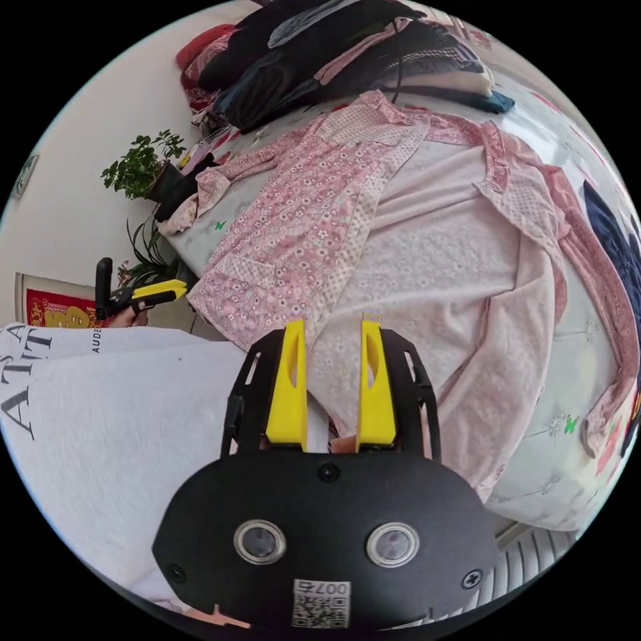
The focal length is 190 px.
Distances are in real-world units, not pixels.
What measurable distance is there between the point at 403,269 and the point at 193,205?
0.604m

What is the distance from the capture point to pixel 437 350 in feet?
0.557

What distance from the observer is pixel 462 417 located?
0.477ft

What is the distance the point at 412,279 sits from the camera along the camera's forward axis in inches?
7.41

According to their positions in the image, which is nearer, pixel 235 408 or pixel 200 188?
pixel 235 408

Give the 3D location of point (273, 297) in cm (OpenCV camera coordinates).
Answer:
(-6.7, -3.9, 25.5)

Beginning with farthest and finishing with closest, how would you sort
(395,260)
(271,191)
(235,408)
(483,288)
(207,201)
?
1. (207,201)
2. (271,191)
3. (395,260)
4. (483,288)
5. (235,408)

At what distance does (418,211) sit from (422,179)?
0.059 m

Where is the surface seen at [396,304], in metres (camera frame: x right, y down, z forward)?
(0.082, -0.023, 0.193)

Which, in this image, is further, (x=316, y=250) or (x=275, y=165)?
(x=275, y=165)

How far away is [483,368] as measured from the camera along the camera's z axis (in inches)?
5.58

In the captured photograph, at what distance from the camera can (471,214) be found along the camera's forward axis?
15.4cm

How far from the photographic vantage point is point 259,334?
272 mm

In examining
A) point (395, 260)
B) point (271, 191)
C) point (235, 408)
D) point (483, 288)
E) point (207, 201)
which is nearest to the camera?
point (235, 408)

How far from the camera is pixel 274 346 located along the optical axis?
0.095 meters

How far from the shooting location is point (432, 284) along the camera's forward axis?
7.02 inches

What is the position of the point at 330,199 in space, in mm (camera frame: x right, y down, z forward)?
(14, -193, 249)

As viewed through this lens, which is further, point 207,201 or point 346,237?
point 207,201

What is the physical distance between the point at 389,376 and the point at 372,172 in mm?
295

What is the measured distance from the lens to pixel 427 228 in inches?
7.13

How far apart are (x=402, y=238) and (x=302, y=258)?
0.435ft

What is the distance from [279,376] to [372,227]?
0.196 meters

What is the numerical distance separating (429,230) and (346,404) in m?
0.223
